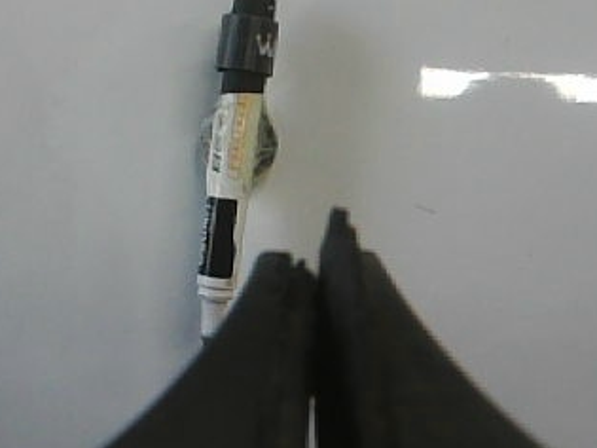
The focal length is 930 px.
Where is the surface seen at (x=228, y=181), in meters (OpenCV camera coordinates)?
(-0.025, -0.015, 0.336)

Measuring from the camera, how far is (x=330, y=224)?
35.7cm

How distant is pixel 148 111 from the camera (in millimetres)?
362

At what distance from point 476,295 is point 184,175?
0.121 metres

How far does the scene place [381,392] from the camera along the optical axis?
88mm

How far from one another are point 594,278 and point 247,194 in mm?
134

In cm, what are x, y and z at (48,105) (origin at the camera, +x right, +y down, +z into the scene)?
(-9.8, -4.6, 36.4)

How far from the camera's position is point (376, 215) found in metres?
0.360

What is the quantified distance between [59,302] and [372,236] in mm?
123

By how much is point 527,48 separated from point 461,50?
0.026m

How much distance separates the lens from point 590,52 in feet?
1.153

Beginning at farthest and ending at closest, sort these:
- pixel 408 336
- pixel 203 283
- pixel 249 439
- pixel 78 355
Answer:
1. pixel 78 355
2. pixel 203 283
3. pixel 408 336
4. pixel 249 439

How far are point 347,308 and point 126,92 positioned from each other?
0.897ft

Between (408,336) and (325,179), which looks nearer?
(408,336)

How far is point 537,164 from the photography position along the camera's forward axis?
0.353 m

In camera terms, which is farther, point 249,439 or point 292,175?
point 292,175

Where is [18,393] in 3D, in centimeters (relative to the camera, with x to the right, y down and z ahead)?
(-10.7, 6.4, 37.2)

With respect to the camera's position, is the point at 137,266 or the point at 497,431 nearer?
the point at 497,431

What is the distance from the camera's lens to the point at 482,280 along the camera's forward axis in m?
0.357

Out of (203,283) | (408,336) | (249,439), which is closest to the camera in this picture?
(249,439)

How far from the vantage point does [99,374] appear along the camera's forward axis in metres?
0.369

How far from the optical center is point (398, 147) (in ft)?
1.173

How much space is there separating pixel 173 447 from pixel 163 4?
30.5cm
